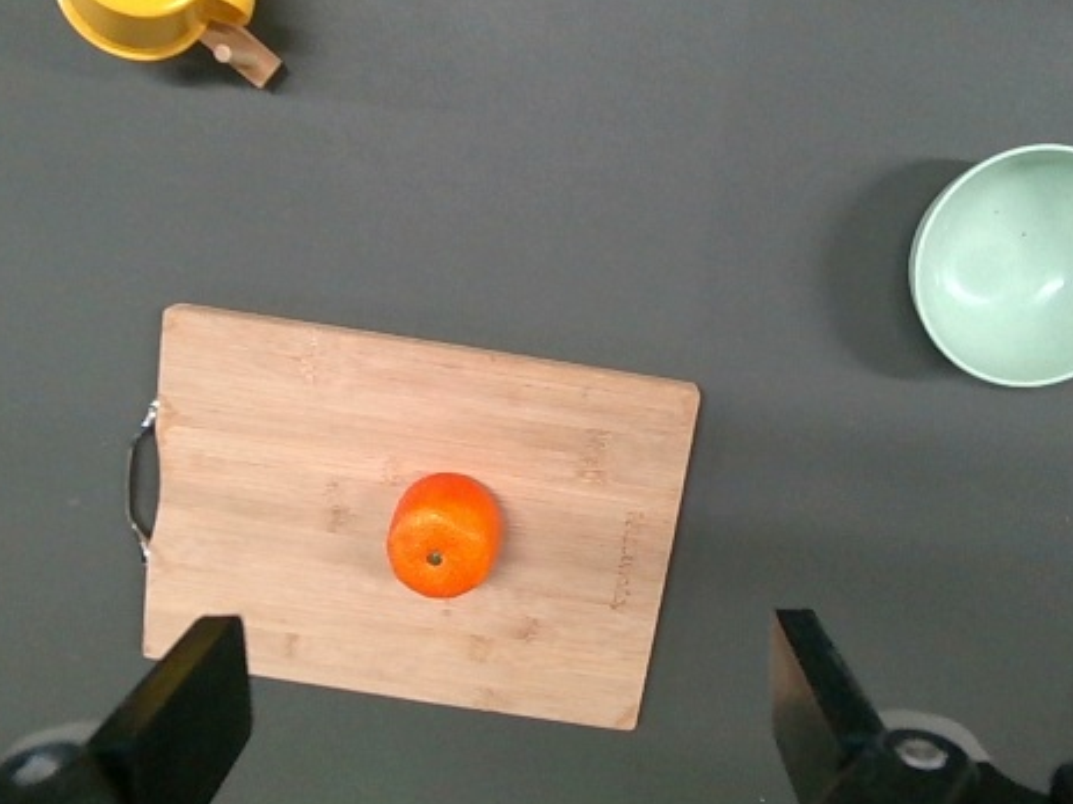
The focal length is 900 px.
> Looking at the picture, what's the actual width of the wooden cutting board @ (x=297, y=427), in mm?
326 mm
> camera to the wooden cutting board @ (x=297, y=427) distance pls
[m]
0.561 m
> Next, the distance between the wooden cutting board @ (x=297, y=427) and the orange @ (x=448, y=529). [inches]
4.9 in
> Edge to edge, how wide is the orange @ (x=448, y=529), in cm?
6.6 cm
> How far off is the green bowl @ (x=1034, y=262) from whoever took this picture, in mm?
536 mm
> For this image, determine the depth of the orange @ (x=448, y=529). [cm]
51.2 cm
